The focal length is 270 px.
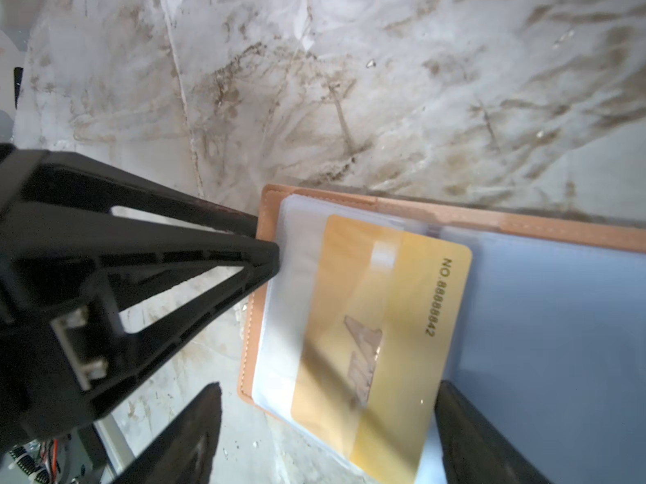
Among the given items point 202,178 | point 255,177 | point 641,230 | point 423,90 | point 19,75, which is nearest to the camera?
point 641,230

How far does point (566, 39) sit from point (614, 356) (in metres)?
0.090

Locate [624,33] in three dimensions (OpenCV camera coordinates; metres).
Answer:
(0.088, -0.057, 0.078)

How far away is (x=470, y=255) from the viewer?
89mm

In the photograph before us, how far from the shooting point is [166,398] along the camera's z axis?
186 millimetres

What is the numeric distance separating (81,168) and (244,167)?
0.229 ft

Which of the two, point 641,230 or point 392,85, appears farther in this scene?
point 392,85

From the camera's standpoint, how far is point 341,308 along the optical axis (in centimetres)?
10.9

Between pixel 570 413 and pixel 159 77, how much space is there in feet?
0.867

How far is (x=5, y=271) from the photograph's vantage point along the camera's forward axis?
0.062m

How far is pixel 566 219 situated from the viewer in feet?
0.276

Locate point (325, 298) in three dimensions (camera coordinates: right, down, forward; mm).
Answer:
(1, 22, 112)

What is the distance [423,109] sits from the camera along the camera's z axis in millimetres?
105

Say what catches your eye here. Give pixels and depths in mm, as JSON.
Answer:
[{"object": "card holder", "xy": [577, 227], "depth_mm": 81}]

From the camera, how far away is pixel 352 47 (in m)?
0.120

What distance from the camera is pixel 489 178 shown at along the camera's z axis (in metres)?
0.095

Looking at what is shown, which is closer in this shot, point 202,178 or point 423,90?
point 423,90

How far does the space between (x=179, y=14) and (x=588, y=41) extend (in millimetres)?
214
